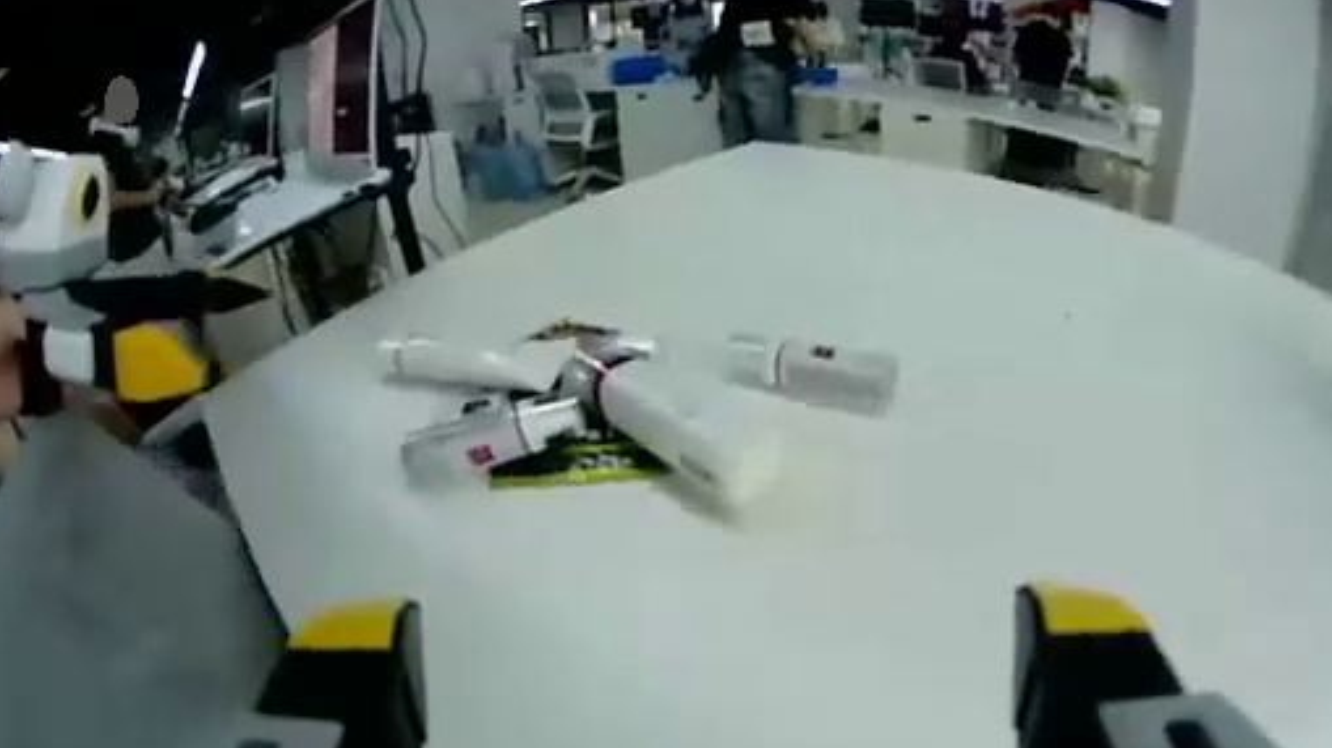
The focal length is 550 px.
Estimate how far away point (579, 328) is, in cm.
47.0
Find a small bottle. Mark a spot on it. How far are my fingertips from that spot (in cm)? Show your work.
Where the fingertips would meet: at (763, 581), depth ≈ 12.8 cm
Small bottle: at (812, 372), depth ≈ 36.9 cm
Forward = object depth - fingertip depth = 36.9 - 12.8 = 24.1 cm
Right of the fingertips ≈ 5.3 cm
Down from the fingertips ≈ -4.5 cm
Total distance = √(forward² + right² + down²) = √(24.1² + 5.3² + (-4.5)²) = 25.1 cm
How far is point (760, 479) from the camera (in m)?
0.292
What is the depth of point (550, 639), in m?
0.225
